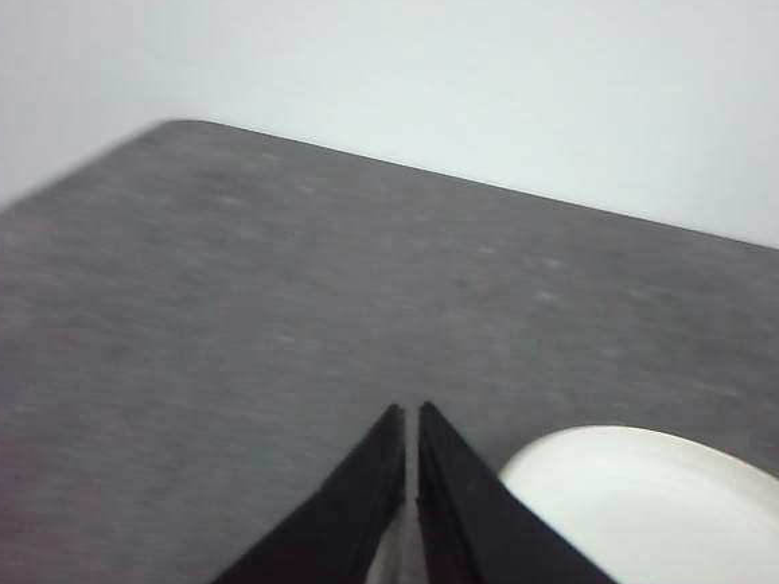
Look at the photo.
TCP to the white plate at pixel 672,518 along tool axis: 15 centimetres
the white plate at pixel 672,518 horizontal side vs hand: right
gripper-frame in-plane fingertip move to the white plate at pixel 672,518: right 13 centimetres, down 16 centimetres
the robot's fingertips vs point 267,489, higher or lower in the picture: higher
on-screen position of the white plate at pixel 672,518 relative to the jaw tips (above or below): below
